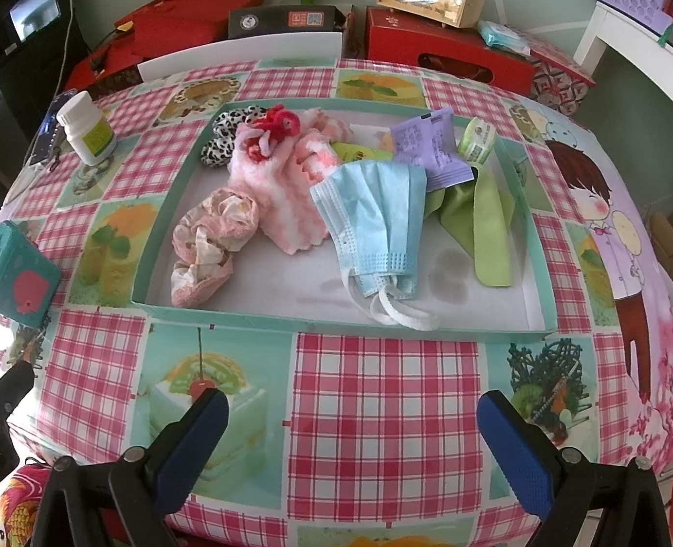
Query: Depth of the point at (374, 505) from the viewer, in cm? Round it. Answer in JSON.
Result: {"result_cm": 14}
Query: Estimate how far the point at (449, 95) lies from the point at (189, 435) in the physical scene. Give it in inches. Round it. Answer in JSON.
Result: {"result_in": 17}
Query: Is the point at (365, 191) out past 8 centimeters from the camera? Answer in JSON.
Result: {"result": true}
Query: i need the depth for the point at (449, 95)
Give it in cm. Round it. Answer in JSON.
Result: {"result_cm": 34}
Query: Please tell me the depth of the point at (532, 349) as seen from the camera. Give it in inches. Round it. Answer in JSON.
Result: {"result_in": 7}
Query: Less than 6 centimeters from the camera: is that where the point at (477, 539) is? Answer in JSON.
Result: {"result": false}
